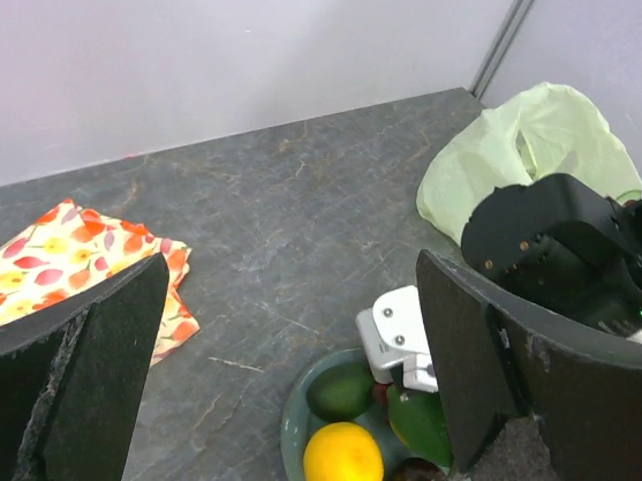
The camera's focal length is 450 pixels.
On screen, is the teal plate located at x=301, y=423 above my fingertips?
no

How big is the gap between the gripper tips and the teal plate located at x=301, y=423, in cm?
about 41.4 cm

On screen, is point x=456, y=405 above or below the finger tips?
below

